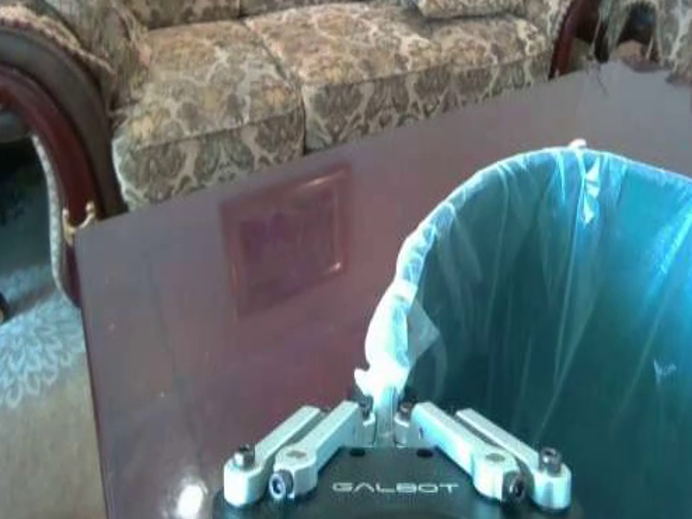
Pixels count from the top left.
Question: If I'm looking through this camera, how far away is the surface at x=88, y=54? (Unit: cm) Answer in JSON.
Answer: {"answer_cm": 116.7}

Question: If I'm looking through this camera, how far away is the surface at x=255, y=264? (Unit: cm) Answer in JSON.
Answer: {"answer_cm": 77.9}

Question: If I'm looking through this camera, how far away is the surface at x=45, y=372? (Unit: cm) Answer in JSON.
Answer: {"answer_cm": 124.9}

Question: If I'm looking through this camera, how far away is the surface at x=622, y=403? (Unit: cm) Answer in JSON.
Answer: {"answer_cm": 29.9}

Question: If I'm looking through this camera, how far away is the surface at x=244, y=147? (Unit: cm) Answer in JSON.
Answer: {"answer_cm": 131.5}

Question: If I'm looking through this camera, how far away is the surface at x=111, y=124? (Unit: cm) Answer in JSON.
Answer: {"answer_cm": 121.4}

